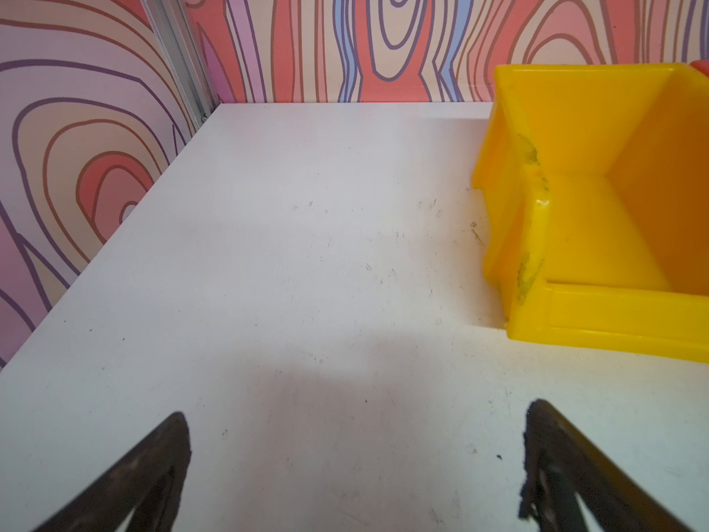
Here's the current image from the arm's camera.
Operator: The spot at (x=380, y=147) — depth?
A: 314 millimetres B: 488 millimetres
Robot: A
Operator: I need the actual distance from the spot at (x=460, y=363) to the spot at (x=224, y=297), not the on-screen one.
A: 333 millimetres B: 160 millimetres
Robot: B
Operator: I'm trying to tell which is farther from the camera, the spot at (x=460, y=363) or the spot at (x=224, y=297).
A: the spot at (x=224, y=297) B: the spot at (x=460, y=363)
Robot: A
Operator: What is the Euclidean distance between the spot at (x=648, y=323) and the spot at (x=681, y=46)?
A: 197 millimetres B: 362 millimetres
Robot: B
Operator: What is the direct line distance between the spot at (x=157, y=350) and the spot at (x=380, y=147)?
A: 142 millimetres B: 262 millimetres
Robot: B
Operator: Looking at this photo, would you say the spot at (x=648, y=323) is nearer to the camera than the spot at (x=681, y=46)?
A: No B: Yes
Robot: B
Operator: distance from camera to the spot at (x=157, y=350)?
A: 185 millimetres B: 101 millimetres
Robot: A
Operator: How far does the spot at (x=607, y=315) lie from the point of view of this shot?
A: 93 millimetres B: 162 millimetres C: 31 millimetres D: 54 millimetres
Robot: B
